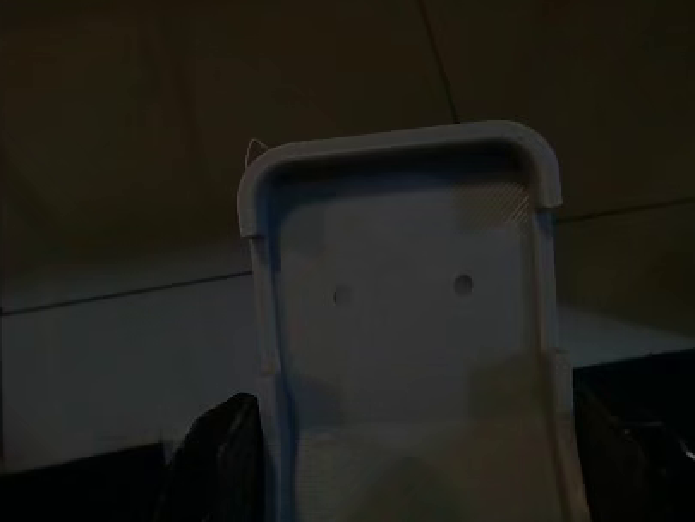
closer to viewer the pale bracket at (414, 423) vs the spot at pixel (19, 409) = pale bracket at (414, 423)
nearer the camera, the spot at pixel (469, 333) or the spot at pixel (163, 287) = spot at pixel (469, 333)
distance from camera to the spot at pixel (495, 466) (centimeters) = 10.3
